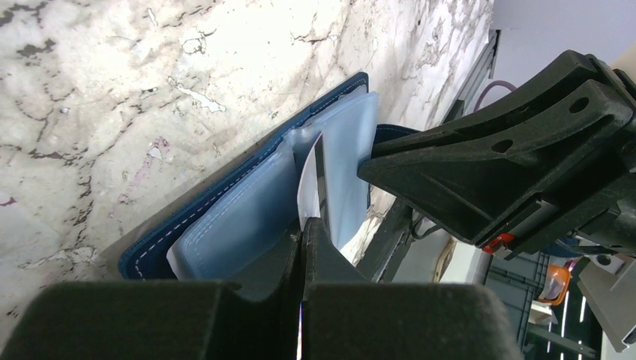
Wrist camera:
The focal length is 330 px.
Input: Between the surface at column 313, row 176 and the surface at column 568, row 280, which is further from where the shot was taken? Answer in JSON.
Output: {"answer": "surface at column 568, row 280"}
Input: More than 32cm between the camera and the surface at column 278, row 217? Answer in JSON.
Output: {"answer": false}
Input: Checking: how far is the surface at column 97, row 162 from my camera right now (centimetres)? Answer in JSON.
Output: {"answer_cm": 8.3}
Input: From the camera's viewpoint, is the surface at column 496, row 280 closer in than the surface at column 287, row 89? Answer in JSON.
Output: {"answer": false}
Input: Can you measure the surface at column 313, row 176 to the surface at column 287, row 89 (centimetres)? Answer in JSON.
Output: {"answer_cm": 4.0}
